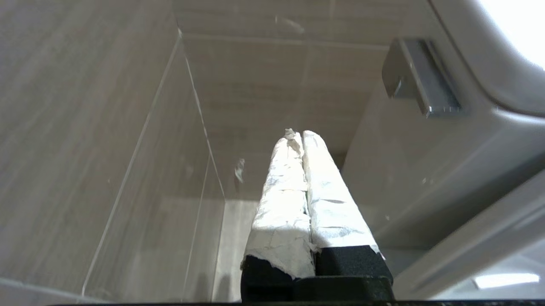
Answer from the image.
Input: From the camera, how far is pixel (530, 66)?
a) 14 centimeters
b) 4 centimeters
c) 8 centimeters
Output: a
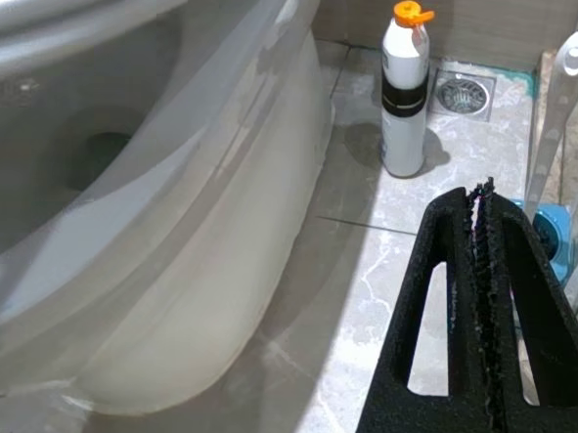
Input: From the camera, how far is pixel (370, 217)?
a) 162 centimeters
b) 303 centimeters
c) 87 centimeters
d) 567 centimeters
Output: c
